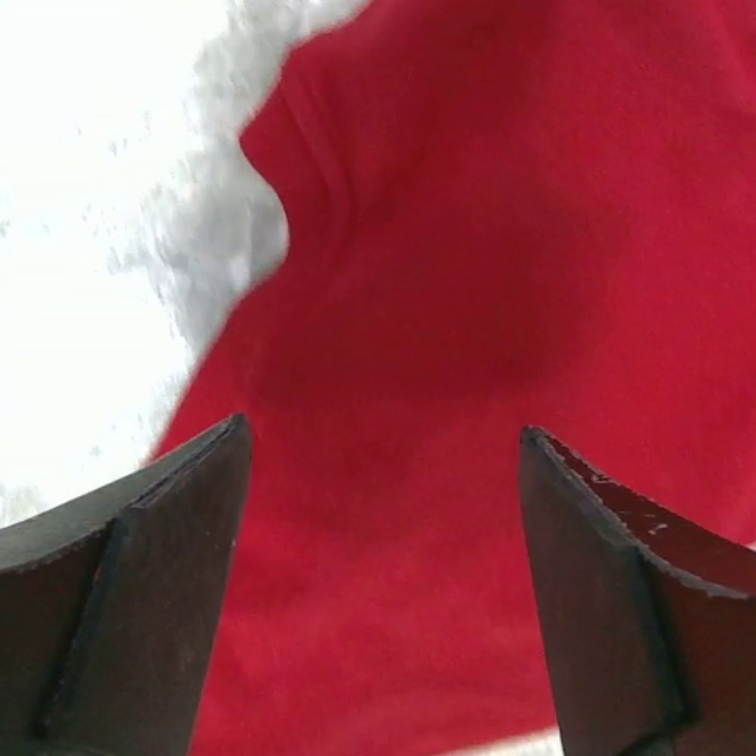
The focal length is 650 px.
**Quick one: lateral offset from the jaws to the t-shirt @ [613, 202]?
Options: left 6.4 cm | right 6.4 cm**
right 6.4 cm

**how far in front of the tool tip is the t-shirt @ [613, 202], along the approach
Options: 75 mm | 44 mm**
75 mm

